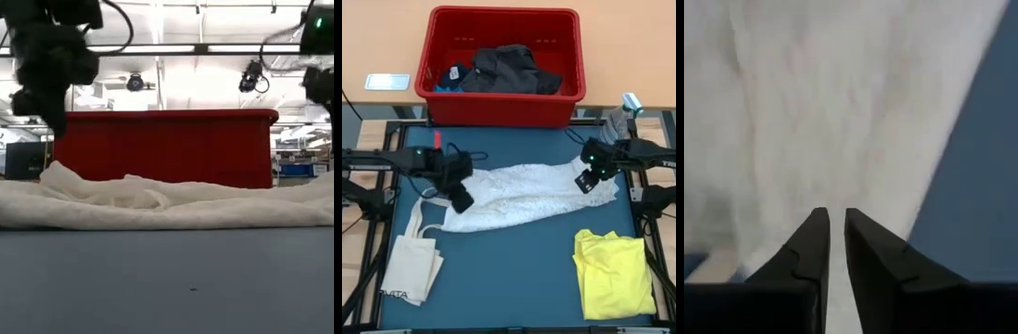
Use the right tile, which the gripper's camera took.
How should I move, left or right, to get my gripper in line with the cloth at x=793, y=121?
left
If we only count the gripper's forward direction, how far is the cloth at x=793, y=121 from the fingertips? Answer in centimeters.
12
